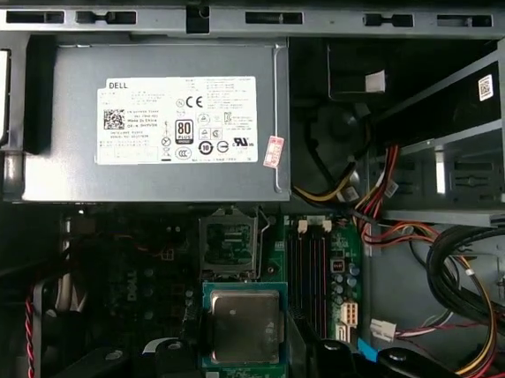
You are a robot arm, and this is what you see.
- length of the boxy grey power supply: 4.5 in
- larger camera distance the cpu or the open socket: the open socket
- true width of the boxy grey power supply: 3.1 in
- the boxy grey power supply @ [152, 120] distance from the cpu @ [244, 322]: 4.1 in
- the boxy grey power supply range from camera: 6.7 in
